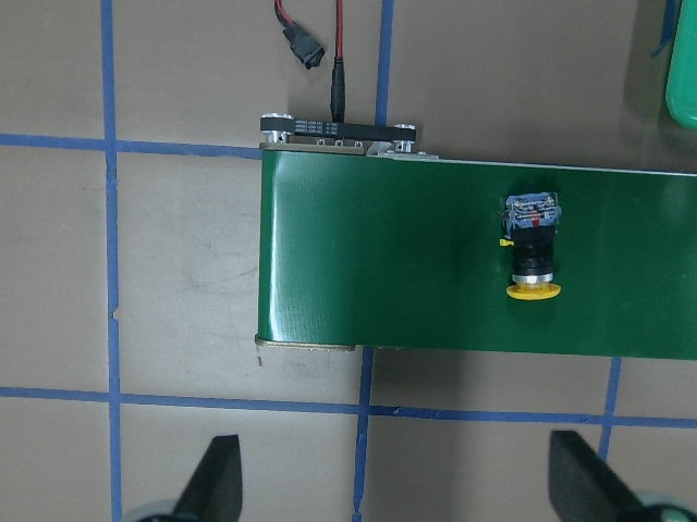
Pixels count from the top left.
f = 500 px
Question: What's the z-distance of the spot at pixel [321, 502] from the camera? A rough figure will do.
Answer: 507 mm

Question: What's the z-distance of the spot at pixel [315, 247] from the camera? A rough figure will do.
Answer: 393 mm

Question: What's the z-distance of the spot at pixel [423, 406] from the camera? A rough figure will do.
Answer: 491 mm

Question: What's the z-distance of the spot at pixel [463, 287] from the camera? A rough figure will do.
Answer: 399 mm

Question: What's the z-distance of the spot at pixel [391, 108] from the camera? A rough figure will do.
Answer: 444 mm

